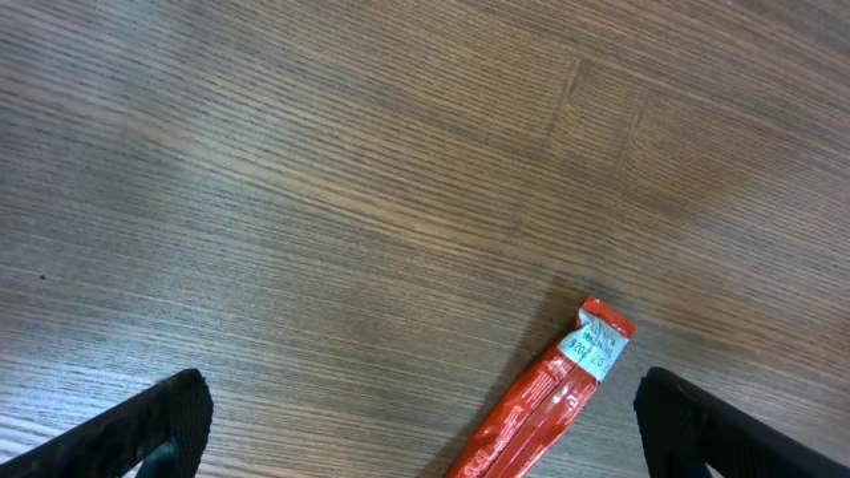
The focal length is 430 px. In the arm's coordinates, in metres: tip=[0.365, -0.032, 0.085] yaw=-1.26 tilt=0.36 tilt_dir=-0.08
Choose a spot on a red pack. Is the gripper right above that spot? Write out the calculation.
Red pack: pixel (533, 417)
Spot straight below the gripper: (392, 289)
Gap right in the picture: about 0.064 m
Gap up in the picture: about -0.059 m
Picture right, in the arm's axes = (cos(yaw), sin(yaw)) = (cos(-1.26), sin(-1.26)) = (0.306, -0.952)
Picture up, in the arm's axes = (-sin(yaw), cos(yaw)) = (0.952, 0.306)
Move = gap right * picture right + gap up * picture up = 0.064 * (0.306, -0.952) + (-0.059) * (0.952, 0.306) = (-0.037, -0.079) m
Target = tip + move = (0.365, -0.032) + (-0.037, -0.079) = (0.328, -0.111) m
Length of the move = sqrt((-0.037)^2 + (-0.079)^2) = 0.087 m
Lined up (within 0.02 m)? 0.087 >= 0.02, so no
